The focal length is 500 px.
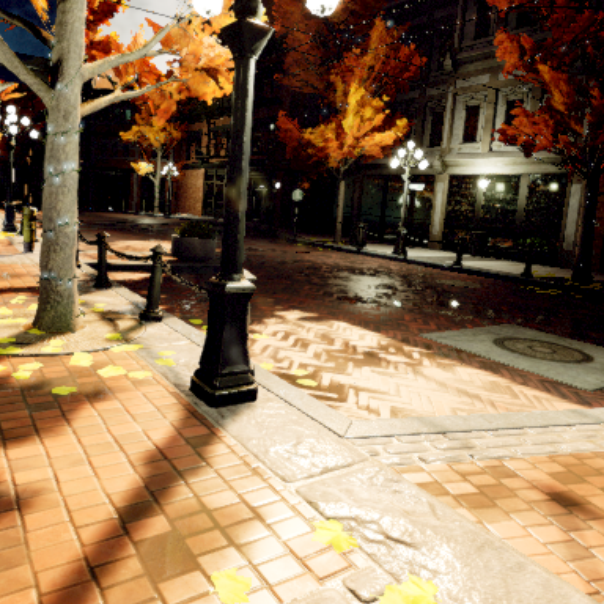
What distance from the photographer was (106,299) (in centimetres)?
651

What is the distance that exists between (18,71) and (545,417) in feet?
17.3

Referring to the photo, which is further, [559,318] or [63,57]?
[559,318]

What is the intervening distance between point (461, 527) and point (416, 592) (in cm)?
56

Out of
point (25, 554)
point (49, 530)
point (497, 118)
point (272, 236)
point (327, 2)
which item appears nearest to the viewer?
point (25, 554)

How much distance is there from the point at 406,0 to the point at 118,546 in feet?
77.7

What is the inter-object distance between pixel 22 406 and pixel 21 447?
57 cm

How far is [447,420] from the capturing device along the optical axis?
373 cm

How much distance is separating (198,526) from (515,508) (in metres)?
1.62

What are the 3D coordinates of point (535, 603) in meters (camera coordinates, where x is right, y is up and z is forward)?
(0.87, -1.13, 2.12)

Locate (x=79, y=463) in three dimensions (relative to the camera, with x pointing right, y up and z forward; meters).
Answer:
(-1.21, -0.86, 2.69)

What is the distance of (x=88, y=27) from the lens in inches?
429

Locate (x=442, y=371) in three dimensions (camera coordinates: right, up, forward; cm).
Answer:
(140, -68, 535)

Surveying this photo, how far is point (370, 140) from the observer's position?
1741cm

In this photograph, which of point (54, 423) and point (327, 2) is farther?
point (327, 2)

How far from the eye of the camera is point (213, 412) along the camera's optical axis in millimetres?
3445

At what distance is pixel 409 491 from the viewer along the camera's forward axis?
2785mm

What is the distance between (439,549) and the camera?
235cm

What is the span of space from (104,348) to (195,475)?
2238 mm

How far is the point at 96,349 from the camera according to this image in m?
4.44

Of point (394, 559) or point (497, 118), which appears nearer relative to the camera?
point (394, 559)

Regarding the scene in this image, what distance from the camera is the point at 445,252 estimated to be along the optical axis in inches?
778

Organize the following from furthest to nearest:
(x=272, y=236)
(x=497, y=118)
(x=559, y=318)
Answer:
(x=272, y=236), (x=497, y=118), (x=559, y=318)
